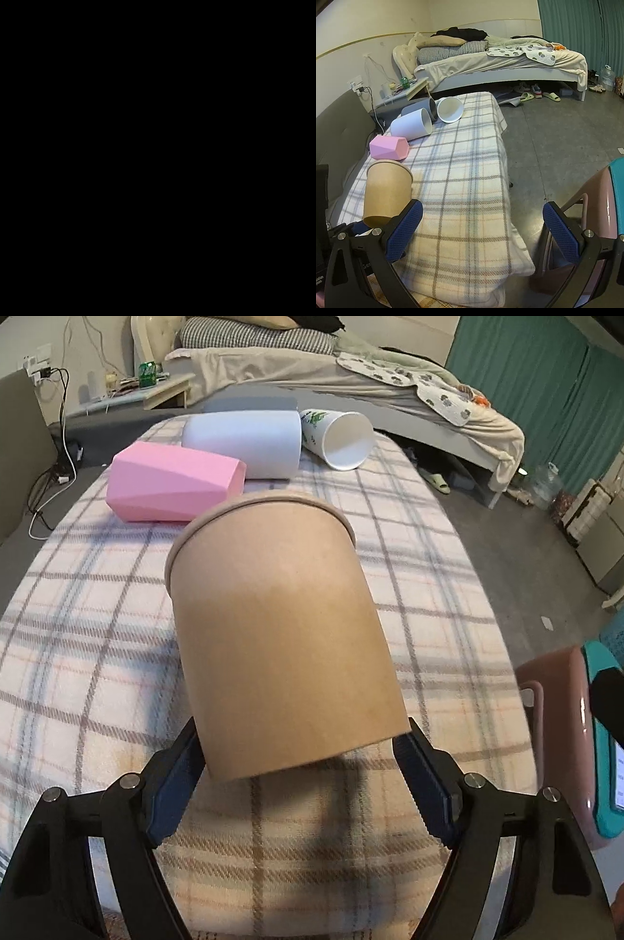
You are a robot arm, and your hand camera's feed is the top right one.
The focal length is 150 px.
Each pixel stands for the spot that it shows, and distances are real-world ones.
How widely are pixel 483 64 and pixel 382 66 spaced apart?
3.562 feet

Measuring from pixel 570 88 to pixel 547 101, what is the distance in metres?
0.54

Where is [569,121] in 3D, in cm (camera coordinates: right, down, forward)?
(89.6, -30.7, 109.1)

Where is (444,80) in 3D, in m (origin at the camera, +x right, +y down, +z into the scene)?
(-0.290, -0.811, 1.466)

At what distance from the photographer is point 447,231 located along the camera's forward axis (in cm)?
18.4

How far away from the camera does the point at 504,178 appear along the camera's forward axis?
0.771 ft

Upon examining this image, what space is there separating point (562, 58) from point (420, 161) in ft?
5.36

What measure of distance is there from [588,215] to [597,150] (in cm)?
91.0

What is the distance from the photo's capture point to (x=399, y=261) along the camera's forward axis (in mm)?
154

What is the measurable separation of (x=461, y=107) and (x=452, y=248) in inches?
13.25

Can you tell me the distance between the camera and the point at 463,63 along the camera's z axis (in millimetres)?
1337

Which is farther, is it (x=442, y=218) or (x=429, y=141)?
(x=429, y=141)

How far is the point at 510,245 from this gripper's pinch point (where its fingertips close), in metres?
0.09

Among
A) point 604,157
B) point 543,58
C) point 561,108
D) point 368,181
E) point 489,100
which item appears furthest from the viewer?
point 561,108

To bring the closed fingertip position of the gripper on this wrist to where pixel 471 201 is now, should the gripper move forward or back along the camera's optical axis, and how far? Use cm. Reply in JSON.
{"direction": "forward", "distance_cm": 8.4}

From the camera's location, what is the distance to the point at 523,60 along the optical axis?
1189 mm

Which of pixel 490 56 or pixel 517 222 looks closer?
pixel 517 222

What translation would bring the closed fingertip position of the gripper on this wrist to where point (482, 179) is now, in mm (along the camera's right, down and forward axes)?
(8, 0, 109)

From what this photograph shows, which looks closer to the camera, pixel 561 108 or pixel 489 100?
pixel 489 100

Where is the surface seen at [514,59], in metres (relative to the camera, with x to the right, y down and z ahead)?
(0.427, -0.959, 1.202)

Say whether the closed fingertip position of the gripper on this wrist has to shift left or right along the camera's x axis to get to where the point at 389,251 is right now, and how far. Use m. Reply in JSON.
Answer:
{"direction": "left", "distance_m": 0.058}

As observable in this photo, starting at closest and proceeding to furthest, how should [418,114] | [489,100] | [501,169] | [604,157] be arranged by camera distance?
[501,169] < [418,114] < [489,100] < [604,157]

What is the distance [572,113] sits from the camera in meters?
1.16

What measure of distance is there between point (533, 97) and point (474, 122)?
4.846 feet

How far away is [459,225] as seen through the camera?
18.6 cm

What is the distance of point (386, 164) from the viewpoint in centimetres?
20.0

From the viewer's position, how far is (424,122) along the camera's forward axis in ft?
1.16
